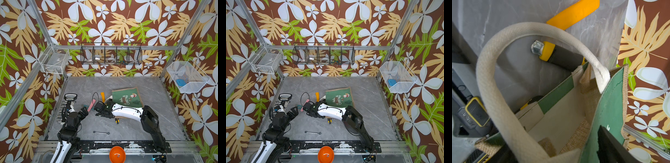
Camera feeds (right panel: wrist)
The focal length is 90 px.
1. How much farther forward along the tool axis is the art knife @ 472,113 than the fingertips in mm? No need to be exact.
Approx. 8 mm
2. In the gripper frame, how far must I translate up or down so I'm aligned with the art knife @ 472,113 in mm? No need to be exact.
Up by 18 mm
